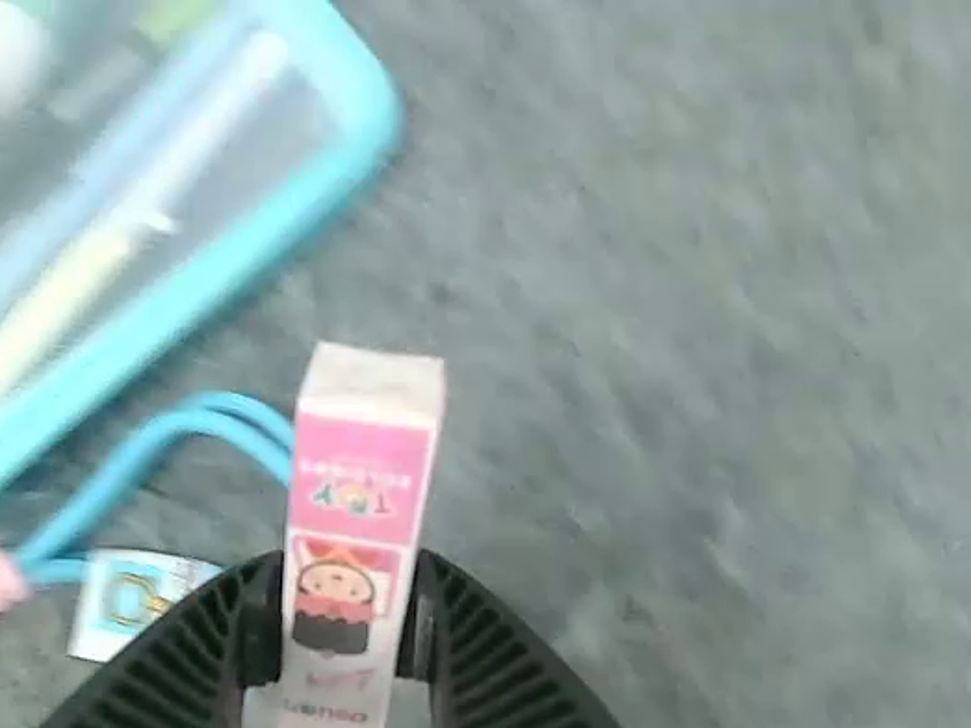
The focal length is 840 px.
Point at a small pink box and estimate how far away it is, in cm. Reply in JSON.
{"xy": [362, 448], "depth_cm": 10.2}
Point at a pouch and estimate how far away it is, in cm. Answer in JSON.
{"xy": [64, 244], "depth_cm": 22.3}
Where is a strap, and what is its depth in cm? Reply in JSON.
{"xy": [168, 433], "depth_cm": 21.5}
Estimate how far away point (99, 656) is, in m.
0.205
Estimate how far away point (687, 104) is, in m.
0.274
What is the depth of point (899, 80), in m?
0.292
